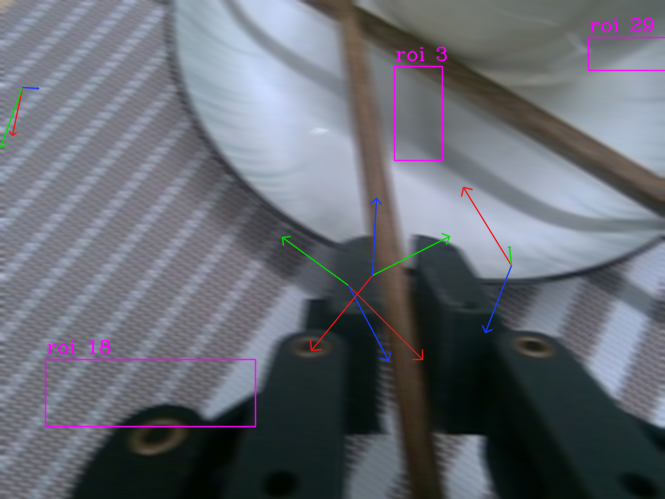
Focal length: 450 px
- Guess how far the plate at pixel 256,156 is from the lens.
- 13.5 centimetres
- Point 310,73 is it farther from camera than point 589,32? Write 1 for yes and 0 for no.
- 1
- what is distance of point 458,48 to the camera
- 10.0 centimetres
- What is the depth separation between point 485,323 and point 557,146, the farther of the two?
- 2.5 centimetres
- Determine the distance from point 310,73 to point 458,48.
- 7.0 centimetres
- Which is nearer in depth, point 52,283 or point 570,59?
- point 570,59
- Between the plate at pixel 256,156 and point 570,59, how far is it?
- 8.9 centimetres
